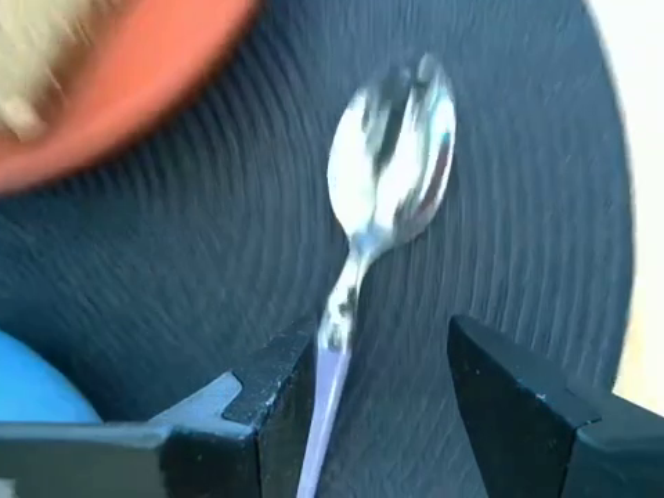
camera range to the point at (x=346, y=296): 13.0 cm.
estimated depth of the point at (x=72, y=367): 13.4 cm.
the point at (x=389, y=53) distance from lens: 13.4 cm.
